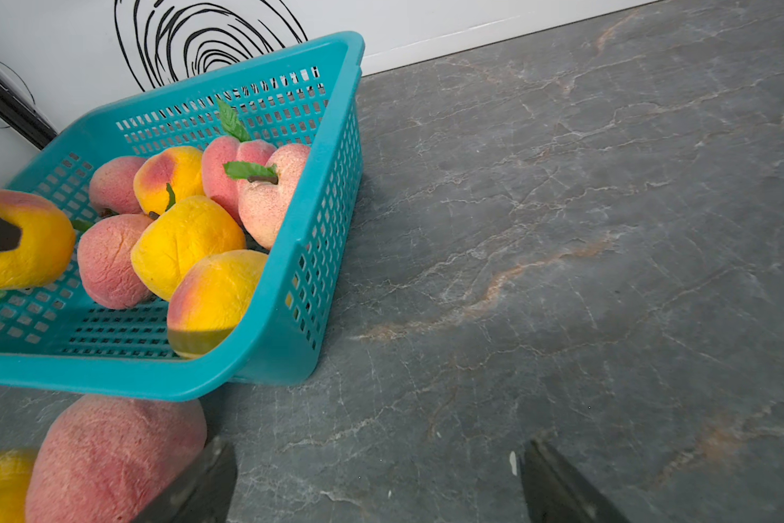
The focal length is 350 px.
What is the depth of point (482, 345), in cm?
20.8
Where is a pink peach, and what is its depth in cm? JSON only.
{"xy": [113, 286], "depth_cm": 28.5}
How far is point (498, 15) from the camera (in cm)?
42.6
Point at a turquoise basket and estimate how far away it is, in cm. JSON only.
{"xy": [50, 341], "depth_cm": 32.7}
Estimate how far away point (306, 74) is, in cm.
31.5
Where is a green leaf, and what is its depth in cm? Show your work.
Location: (233, 125)
Edges: (216, 99), (243, 141)
Size in pixels = sqrt((243 - 216)^2 + (141 - 99)^2) = 50 px
True size: about 4.3 cm
Depth = focal length * true size / size in pixels = 350 * 4.3 / 50 = 30.1 cm
